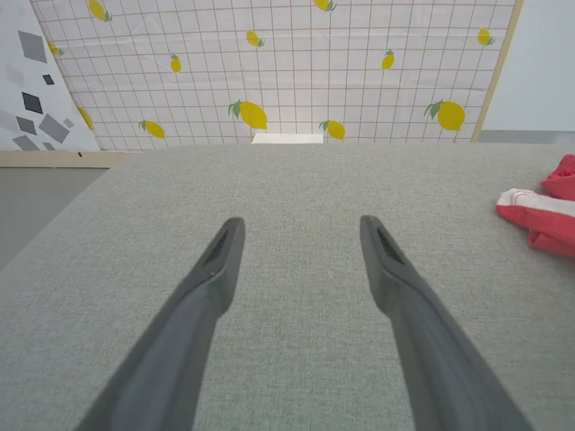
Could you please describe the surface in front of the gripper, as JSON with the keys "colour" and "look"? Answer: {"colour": "grey", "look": "flat and finely textured"}
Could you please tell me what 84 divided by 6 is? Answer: It is 14.
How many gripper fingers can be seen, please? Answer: Two gripper fingers can be seen.
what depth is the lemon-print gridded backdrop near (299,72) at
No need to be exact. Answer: Its depth is about 0.80 m.
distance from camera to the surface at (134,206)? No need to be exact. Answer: Around 0.32 m.
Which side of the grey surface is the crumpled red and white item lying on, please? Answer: The crumpled red and white item is lying on the right side of the grey surface.
